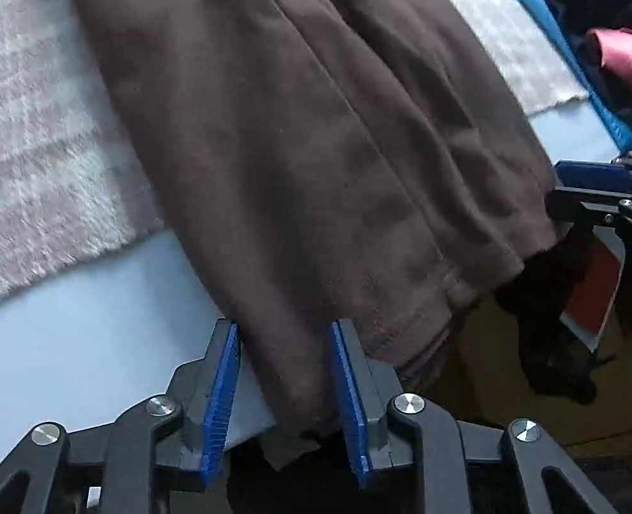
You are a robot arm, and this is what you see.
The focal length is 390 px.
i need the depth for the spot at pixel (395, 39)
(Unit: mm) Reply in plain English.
The spot at pixel (395, 39) has a depth from the camera of 170 millimetres.
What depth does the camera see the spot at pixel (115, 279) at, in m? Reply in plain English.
Measured from the camera, the spot at pixel (115, 279) is 0.140 metres away.
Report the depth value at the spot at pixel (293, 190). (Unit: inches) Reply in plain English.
The depth of the spot at pixel (293, 190) is 5.3 inches.
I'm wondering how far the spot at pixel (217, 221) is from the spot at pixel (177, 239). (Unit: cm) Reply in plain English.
The distance of the spot at pixel (177, 239) from the spot at pixel (217, 221) is about 2.9 centimetres.
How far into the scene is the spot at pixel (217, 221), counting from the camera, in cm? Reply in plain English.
Relative to the camera, the spot at pixel (217, 221) sits at a depth of 13.2 centimetres.
